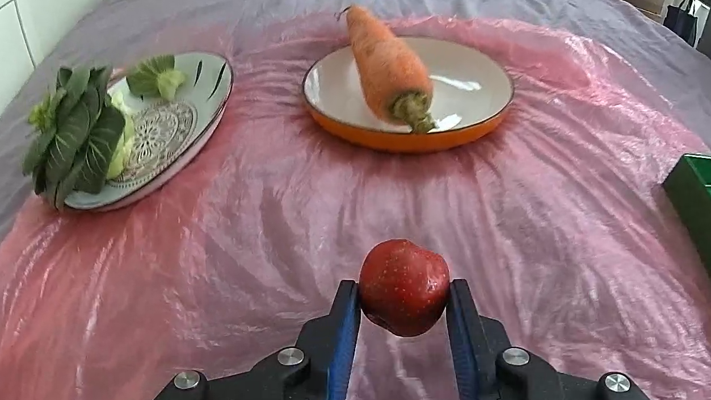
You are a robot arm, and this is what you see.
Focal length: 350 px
The dark red apple at <404, 295>, compared to the grey plate at <172, 117>, appears on the right side in the image.
Along the camera's depth axis, the grey plate at <172, 117> relative to the dark red apple at <404, 295> is farther.
the on-screen vertical direction for getting the grey plate at <172, 117> to the dark red apple at <404, 295> is down
